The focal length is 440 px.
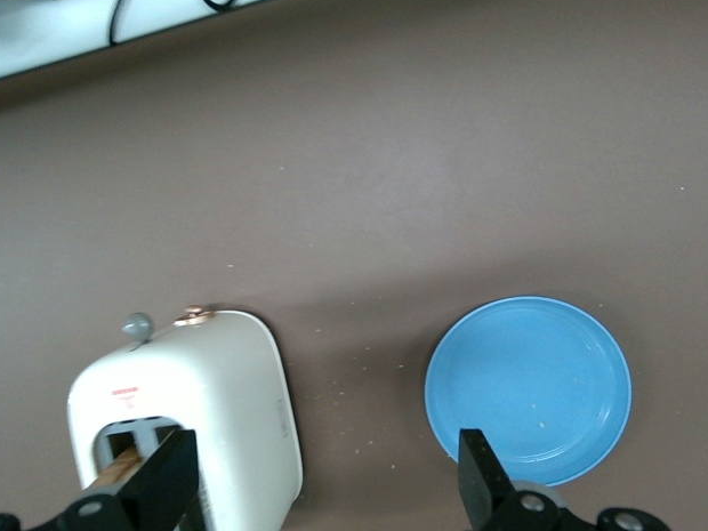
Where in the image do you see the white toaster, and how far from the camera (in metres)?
[218,392], 0.348 metres

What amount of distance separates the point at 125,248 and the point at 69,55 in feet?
0.724

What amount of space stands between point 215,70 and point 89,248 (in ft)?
0.815

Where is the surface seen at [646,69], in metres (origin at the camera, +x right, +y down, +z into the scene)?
(0.279, -0.187, 0.417)

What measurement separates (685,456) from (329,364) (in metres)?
0.377

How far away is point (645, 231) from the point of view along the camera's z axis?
1.408ft

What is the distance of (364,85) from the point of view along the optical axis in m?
0.454

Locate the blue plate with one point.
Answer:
(529,387)

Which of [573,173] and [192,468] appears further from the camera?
[573,173]

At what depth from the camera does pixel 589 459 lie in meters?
0.437

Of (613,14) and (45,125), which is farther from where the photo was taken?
(45,125)

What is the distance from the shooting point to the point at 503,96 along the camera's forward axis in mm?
437

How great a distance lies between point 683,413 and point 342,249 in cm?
38.5

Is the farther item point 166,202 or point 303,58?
point 166,202

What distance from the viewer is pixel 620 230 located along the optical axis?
1.417 feet

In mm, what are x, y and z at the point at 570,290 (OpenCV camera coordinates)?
(219, 25, 443)

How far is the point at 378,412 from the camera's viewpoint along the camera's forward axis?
481 mm

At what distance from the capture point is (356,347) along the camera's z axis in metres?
0.478

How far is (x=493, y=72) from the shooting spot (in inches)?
17.17
